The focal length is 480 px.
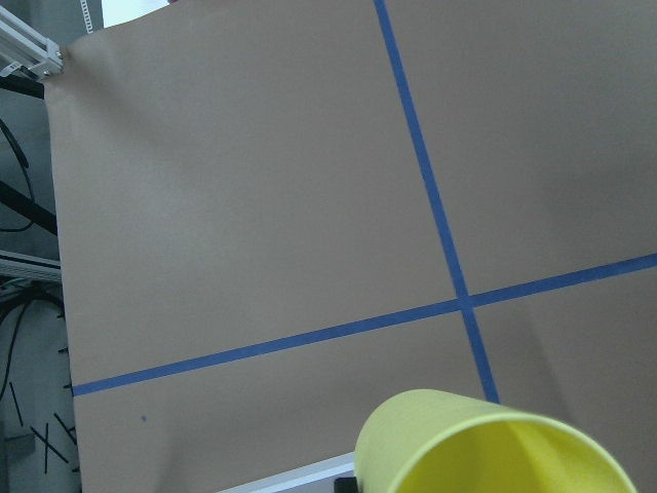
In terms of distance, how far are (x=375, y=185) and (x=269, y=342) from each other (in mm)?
172

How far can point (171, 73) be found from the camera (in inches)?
20.19

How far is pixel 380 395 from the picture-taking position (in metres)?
0.400

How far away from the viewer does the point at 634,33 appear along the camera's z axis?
391 millimetres

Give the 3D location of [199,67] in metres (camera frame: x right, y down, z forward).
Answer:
(-0.136, -0.192, 0.505)

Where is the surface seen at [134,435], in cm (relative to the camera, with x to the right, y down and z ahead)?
(-18.4, 17.9, 45.4)

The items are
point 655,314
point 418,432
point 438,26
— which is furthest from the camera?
point 438,26

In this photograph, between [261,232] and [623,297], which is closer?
[623,297]

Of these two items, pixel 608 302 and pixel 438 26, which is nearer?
pixel 608 302

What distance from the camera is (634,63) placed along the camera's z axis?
0.387 meters

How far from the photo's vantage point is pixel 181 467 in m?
0.436

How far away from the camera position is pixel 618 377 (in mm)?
355

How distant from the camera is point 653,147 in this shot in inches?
14.71

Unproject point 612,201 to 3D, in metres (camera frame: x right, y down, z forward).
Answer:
(0.224, -0.037, 0.376)

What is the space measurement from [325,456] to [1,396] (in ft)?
4.354

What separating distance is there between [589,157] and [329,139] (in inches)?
8.78

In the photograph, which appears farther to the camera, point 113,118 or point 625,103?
point 113,118

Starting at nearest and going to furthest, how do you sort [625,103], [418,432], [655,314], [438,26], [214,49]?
[418,432]
[655,314]
[625,103]
[438,26]
[214,49]

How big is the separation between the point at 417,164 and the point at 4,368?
1.419 metres

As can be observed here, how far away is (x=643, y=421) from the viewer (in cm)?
34.6

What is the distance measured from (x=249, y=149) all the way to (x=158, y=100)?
0.128m

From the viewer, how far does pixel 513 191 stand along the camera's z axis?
39.7cm

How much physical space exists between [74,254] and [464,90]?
426mm
